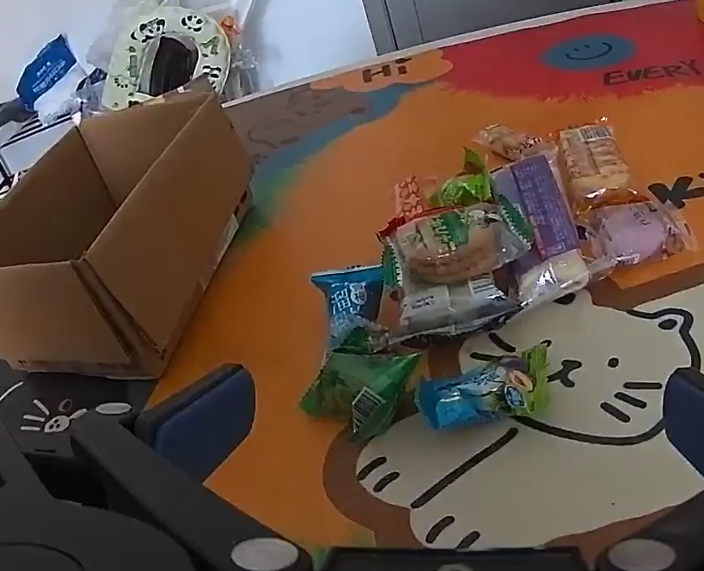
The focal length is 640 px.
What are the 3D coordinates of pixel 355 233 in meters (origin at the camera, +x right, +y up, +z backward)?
(0.002, 0.036, -0.452)

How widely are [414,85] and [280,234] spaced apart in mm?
242

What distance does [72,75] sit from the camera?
2.044m

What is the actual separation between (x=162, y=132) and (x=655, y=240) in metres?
0.381

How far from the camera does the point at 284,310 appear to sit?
411 millimetres

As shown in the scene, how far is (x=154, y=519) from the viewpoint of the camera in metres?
0.069

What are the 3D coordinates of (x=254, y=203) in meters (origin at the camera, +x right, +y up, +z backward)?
(-0.082, 0.066, -0.529)

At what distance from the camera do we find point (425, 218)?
36.1 centimetres

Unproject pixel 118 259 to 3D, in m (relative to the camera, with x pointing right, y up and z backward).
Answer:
(-0.136, 0.012, -0.354)

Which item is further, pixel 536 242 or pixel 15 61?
pixel 15 61

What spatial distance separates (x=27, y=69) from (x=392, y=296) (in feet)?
6.946

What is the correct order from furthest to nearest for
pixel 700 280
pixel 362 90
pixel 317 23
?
pixel 317 23 > pixel 362 90 > pixel 700 280

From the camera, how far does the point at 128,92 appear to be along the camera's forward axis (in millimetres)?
1811

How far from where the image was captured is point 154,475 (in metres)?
0.077

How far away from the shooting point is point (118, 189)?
1.817 feet

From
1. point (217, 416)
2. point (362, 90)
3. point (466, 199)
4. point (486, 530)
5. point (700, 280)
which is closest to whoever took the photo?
point (217, 416)

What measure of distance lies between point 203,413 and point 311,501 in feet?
0.632

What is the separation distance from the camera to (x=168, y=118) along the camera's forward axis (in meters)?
0.492

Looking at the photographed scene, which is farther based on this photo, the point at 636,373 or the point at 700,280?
the point at 700,280

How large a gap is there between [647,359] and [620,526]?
0.307 feet

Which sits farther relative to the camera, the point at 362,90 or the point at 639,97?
the point at 362,90

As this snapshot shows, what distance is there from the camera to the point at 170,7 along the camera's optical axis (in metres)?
1.648

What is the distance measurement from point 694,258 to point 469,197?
5.56 inches
